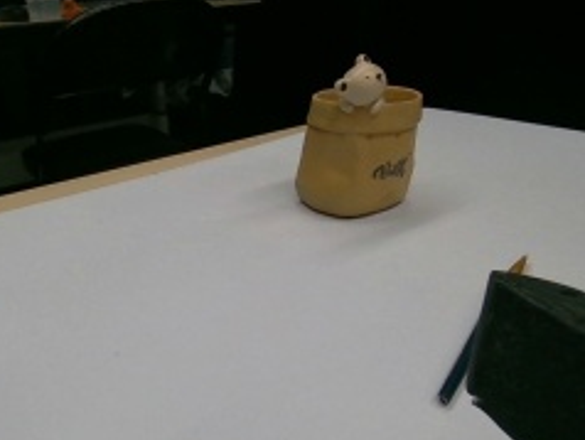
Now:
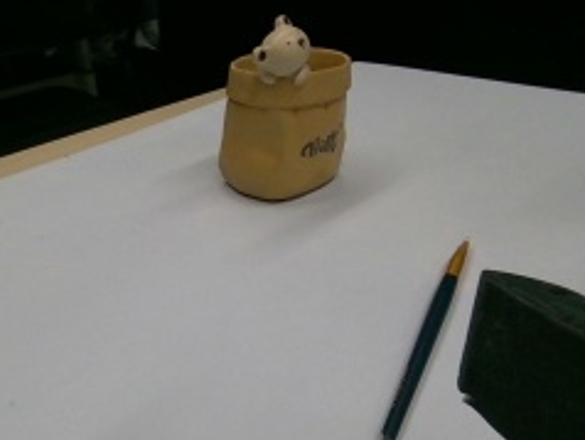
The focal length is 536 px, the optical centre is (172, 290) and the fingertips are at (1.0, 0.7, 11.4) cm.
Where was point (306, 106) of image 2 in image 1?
[379, 134]
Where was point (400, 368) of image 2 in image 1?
[447, 368]
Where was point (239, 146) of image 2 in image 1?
[316, 166]
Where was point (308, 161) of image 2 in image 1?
[378, 182]
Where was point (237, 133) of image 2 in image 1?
[314, 155]
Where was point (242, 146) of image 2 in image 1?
[318, 166]
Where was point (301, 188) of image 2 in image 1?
[370, 207]
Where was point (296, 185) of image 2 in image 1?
[365, 204]
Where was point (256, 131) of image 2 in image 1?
[332, 153]
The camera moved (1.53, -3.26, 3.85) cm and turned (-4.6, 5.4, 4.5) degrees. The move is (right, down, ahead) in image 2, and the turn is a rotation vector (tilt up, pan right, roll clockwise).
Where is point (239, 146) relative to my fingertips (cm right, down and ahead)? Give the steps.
Same point in image 1: (316, 166)
Lens distortion: small
Corrected for the turn = (316, 166) rotated by (4.6, -5.4, -4.5) degrees = (254, 114)
Shift in y = 114 − 146 = -32 px
Pixels from centre = 114 − 290 = -176 px
Depth = (focal length × move down − pixels from centre × move ahead) ÷ shift = (536 × (-3.26) − (-176) × 3.85) ÷ (-32) = (-1747.36 − (-677.6)) ÷ (-32) = -1069.76 ÷ (-32) = 33.4 cm
Right of the camera = (x − centre x) × depth ÷ focal length = (239 − 172) × 33.4 ÷ 536 = 4.2 cm
Down from the camera = (y − centre y) × depth ÷ focal length = (146 − 290) × 33.4 ÷ 536 = -9.0 cm
From the fingertips = (right, down, depth) − fingertips = (4.2, -9.0, 33.4) − (1.0, 0.7, 11.4) = (3.2, -9.7, 22.0) cm
Would the fingertips close on that exact spot? no
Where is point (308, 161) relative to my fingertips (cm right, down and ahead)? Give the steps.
Same point in image 1: (378, 182)
Lens distortion: small
Corrected for the turn = (378, 182) rotated by (4.6, -5.4, -4.5) degrees = (315, 127)
Shift in y = 127 − 161 = -34 px
Pixels from centre = 127 − 290 = -163 px
Depth = (focal length × move down − pixels from centre × move ahead) ÷ shift = (536 × (-3.26) − (-163) × 3.85) ÷ (-34) = (-1747.36 − (-627.55)) ÷ (-34) = -1119.81 ÷ (-34) = 32.9 cm
Right of the camera = (x − centre x) × depth ÷ focal length = (308 − 172) × 32.9 ÷ 536 = 8.3 cm
Down from the camera = (y − centre y) × depth ÷ focal length = (161 − 290) × 32.9 ÷ 536 = -7.9 cm
From the fingertips = (right, down, depth) − fingertips = (8.3, -7.9, 32.9) − (1.0, 0.7, 11.4) = (7.3, -8.6, 21.5) cm
Would the fingertips close on that exact spot? no
